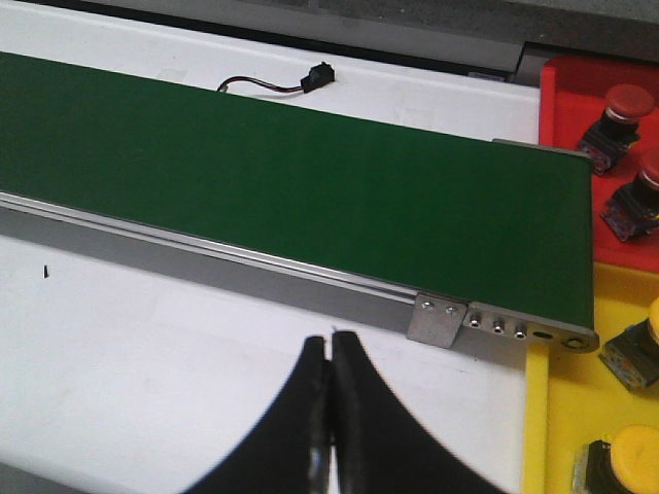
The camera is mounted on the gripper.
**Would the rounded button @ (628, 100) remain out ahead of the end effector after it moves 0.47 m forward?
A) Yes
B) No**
B

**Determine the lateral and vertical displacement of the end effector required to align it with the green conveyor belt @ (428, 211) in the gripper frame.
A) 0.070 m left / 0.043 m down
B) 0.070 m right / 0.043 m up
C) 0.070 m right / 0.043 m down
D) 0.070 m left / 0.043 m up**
C

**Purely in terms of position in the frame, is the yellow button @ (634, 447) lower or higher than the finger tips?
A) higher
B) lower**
B

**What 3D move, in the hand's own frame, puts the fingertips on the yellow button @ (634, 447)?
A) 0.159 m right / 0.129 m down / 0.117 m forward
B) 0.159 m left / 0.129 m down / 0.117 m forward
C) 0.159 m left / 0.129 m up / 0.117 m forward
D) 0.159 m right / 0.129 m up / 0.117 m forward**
A

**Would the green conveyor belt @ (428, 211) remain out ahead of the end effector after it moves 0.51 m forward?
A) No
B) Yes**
A

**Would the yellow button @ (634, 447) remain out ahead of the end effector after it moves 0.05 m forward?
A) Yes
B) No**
A

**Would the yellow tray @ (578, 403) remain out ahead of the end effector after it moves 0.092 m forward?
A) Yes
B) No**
A

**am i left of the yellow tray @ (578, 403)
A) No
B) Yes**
B

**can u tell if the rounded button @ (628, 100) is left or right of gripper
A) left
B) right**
B

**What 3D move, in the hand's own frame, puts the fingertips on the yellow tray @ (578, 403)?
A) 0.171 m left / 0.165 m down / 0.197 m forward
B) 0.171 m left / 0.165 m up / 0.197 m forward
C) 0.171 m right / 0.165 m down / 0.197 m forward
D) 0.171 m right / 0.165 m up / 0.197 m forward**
C

